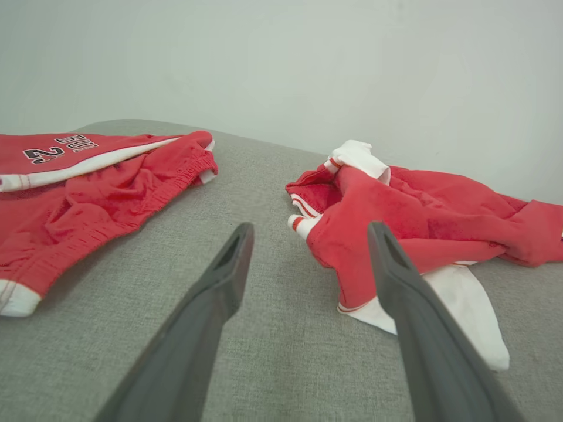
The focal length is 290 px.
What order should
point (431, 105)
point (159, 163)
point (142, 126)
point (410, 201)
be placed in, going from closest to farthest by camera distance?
point (410, 201) < point (159, 163) < point (142, 126) < point (431, 105)

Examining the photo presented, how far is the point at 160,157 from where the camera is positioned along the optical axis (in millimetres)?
277

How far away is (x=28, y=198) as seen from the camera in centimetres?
20.8

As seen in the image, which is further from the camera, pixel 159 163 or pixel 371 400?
pixel 159 163

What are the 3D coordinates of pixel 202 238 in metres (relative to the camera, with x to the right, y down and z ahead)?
(-0.061, 0.021, 0.225)

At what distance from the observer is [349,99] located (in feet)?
1.773

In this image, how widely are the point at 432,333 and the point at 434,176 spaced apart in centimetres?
32.8

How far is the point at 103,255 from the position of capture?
0.200 m

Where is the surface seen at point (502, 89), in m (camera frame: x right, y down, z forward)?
(0.426, -0.235, 0.503)

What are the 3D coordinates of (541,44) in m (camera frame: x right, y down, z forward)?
(0.471, -0.305, 0.454)

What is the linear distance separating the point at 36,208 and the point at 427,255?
10.83 inches

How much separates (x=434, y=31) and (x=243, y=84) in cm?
36.0

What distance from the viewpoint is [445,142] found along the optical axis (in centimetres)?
56.8

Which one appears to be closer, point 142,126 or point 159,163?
point 159,163

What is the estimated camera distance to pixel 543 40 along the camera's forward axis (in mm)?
451

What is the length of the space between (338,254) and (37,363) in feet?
0.537

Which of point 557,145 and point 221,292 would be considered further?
point 557,145

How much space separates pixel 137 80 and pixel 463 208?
0.593 metres

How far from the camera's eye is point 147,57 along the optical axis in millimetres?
531

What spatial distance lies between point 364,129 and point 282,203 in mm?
371

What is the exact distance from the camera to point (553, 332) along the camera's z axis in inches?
7.96

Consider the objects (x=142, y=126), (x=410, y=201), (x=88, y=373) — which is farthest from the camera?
(x=142, y=126)

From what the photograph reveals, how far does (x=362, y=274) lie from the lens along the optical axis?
6.67 inches
